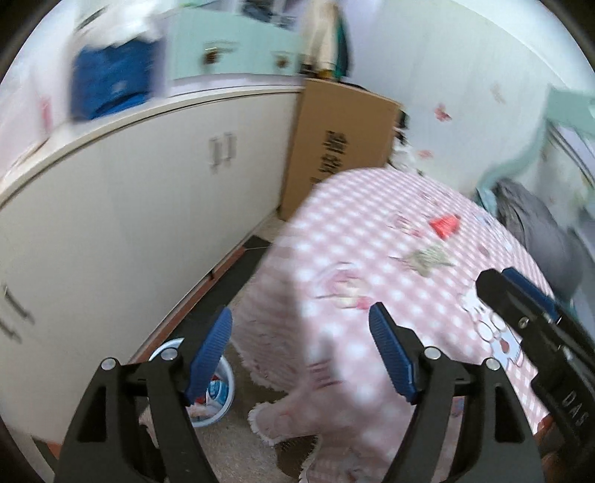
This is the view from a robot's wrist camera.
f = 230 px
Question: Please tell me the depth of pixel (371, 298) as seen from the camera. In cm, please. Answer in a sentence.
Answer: From the viewpoint of this photo, pixel (371, 298) is 19.2 centimeters away.

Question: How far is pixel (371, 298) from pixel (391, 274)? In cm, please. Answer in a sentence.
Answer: The straight-line distance between pixel (371, 298) and pixel (391, 274) is 4.2 centimeters.

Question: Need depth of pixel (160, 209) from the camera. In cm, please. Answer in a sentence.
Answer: From the viewpoint of this photo, pixel (160, 209) is 53.7 centimeters away.

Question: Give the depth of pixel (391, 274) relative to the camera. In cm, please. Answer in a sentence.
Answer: Pixel (391, 274) sits 21.7 centimeters from the camera.

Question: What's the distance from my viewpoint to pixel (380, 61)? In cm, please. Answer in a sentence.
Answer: Relative to the camera, pixel (380, 61) sits at a depth of 110.6 centimeters.

